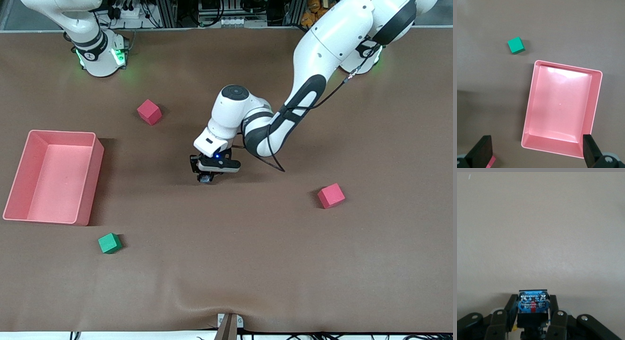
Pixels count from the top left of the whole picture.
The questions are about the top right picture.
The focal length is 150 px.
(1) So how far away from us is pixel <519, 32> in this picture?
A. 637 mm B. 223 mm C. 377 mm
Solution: A
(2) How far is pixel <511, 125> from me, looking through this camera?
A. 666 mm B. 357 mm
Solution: A
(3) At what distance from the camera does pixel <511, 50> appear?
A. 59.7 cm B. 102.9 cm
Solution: A
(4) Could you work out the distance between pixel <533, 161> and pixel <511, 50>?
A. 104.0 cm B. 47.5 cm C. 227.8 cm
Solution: B
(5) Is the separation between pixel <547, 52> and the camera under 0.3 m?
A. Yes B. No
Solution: B
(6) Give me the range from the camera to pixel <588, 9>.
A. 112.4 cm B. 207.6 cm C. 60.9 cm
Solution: C
